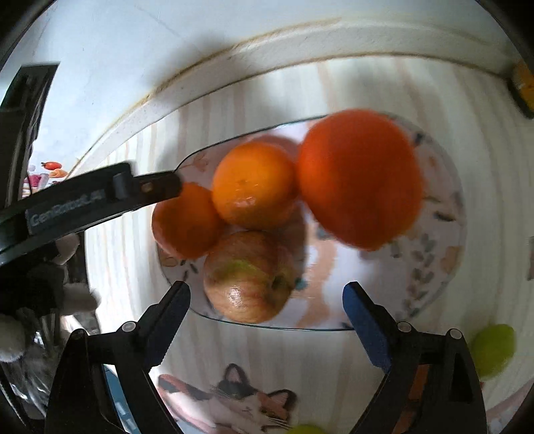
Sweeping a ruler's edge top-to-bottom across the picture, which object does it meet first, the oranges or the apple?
The oranges
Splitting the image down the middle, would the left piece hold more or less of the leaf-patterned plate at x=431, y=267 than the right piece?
Less
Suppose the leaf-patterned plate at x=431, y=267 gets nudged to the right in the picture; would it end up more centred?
No
